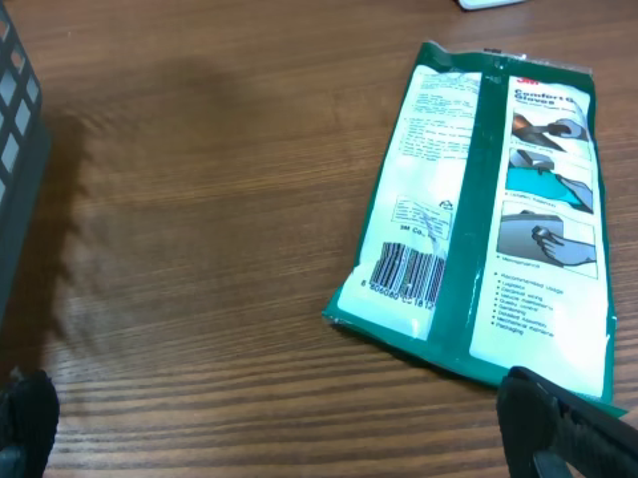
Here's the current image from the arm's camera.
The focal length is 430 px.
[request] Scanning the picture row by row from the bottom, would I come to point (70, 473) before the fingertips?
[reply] yes
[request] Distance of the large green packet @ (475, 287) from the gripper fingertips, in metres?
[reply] 0.168 meters
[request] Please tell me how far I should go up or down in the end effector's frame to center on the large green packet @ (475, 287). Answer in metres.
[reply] down: 0.050 meters
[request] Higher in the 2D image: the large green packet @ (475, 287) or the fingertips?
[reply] the large green packet @ (475, 287)
